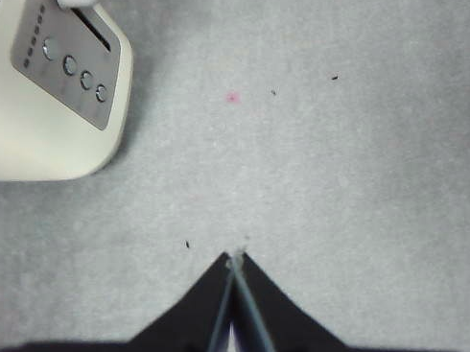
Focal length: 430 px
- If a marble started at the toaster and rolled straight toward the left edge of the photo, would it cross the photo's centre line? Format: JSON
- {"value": "no"}
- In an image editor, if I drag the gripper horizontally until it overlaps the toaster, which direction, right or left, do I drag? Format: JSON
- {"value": "left"}
